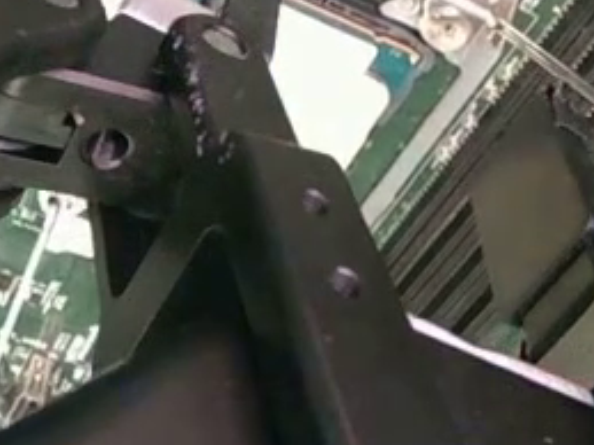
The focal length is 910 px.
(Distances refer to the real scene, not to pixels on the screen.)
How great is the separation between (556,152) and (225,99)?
5.7 centimetres

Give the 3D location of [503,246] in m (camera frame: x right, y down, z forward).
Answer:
(0.031, 0.003, 0.135)

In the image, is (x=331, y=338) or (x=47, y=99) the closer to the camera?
(x=331, y=338)

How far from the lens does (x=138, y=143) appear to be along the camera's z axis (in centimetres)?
10.5

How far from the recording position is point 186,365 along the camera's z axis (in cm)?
7.3

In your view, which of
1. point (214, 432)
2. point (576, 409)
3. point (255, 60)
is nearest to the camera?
point (214, 432)

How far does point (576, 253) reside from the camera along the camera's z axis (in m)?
0.121

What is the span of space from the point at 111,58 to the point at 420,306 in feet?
0.451

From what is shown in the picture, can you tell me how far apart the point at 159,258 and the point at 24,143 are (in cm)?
1.9

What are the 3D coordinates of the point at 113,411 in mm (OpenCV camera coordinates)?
(-13, 13, 67)

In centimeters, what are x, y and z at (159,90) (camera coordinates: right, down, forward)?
(-1.7, -1.6, 11.0)

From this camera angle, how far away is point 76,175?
0.103 meters

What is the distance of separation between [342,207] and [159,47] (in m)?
0.040

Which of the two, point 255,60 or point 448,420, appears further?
point 255,60

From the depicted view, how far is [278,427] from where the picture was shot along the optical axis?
0.071m

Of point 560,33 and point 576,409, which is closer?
point 576,409

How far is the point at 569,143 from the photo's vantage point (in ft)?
0.448

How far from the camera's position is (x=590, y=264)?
11.7 cm

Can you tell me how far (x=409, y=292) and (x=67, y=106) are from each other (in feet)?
0.459

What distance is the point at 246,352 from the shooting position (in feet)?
0.252

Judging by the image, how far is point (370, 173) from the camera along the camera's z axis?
201mm

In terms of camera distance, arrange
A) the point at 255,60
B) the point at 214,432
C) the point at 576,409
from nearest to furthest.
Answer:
1. the point at 214,432
2. the point at 576,409
3. the point at 255,60

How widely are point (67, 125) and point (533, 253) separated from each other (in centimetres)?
6.6
